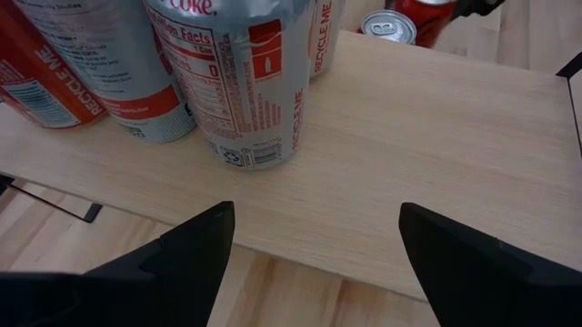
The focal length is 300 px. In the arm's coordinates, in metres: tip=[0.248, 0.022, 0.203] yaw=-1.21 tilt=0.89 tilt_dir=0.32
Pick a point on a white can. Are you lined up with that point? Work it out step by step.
White can: pixel (328, 18)
Spot straight below the gripper: (306, 260)
Error right in the image ~ 0.011 m
Error up in the image ~ 0.126 m
Image right, in the arm's axes = (cos(yaw), sin(yaw)) = (cos(-1.21), sin(-1.21)) = (0.353, -0.936)
Image up, in the arm's axes = (-sin(yaw), cos(yaw)) = (0.936, 0.353)
Move = error right * image right + error up * image up = 0.011 * (0.353, -0.936) + 0.126 * (0.936, 0.353) = (0.122, 0.034) m
Target = tip + move = (0.248, 0.022) + (0.122, 0.034) = (0.370, 0.056) m
Length of the move = sqrt(0.122**2 + 0.034**2) = 0.127 m
Lined up (within 0.02 m)? 0.127 >= 0.02, so no
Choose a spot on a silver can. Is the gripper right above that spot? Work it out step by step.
Silver can: pixel (386, 25)
Spot straight below the gripper: (306, 260)
Error right in the image ~ 0.087 m
Error up in the image ~ 0.231 m
Image right, in the arm's axes = (cos(yaw), sin(yaw)) = (cos(-1.21), sin(-1.21)) = (0.353, -0.936)
Image up, in the arm's axes = (-sin(yaw), cos(yaw)) = (0.936, 0.353)
Move = error right * image right + error up * image up = 0.087 * (0.353, -0.936) + 0.231 * (0.936, 0.353) = (0.247, 0.000) m
Target = tip + move = (0.248, 0.022) + (0.247, 0.000) = (0.495, 0.022) m
Length of the move = sqrt(0.247**2 + 0.000**2) = 0.247 m
Lined up (within 0.02 m)? 0.247 >= 0.02, so no
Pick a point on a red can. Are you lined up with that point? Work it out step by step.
Red can: pixel (429, 13)
Spot straight below the gripper: (306, 260)
Error right in the image ~ 0.137 m
Error up in the image ~ 0.255 m
Image right, in the arm's axes = (cos(yaw), sin(yaw)) = (cos(-1.21), sin(-1.21)) = (0.353, -0.936)
Image up, in the arm's axes = (-sin(yaw), cos(yaw)) = (0.936, 0.353)
Move = error right * image right + error up * image up = 0.137 * (0.353, -0.936) + 0.255 * (0.936, 0.353) = (0.287, -0.038) m
Target = tip + move = (0.248, 0.022) + (0.287, -0.038) = (0.535, -0.016) m
Length of the move = sqrt(0.287**2 + (-0.038)**2) = 0.290 m
Lined up (within 0.02 m)? 0.290 >= 0.02, so no
